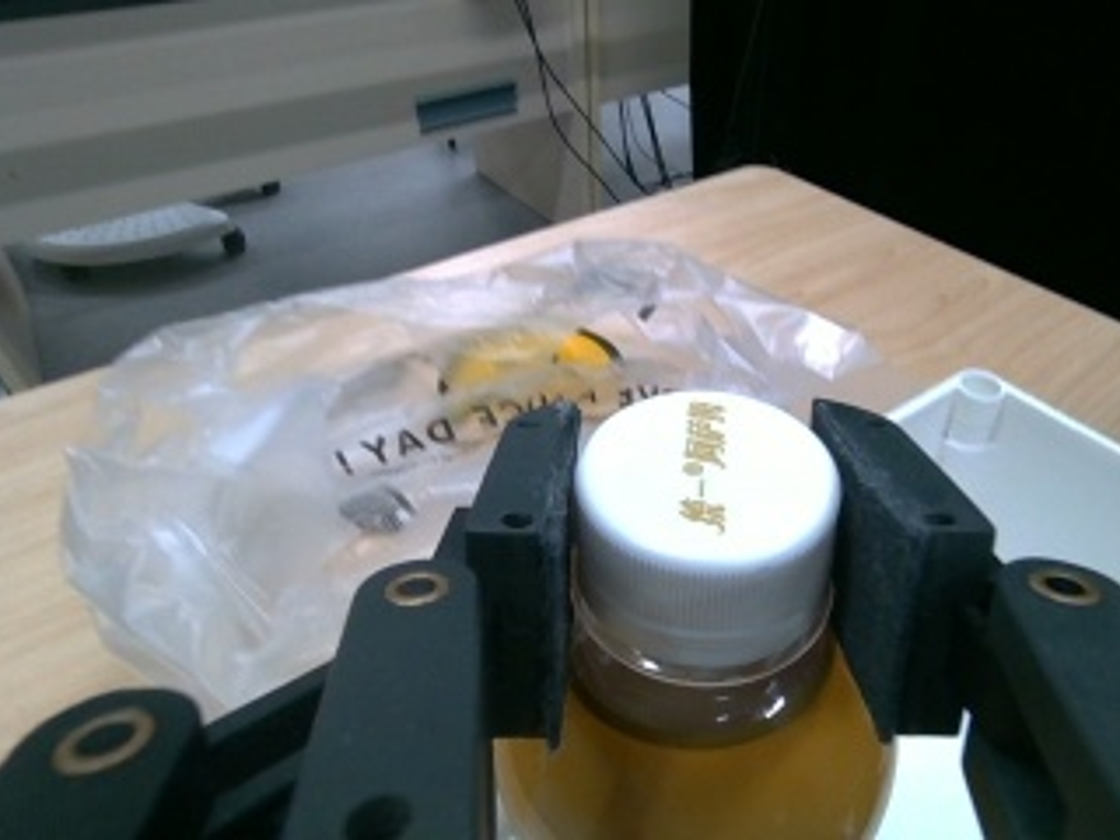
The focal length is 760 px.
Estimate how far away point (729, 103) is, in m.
1.481
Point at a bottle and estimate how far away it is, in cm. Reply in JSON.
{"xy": [722, 743], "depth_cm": 7.7}
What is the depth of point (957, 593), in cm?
7.0
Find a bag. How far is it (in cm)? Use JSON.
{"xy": [278, 463], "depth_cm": 27.2}
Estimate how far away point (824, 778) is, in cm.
7.9
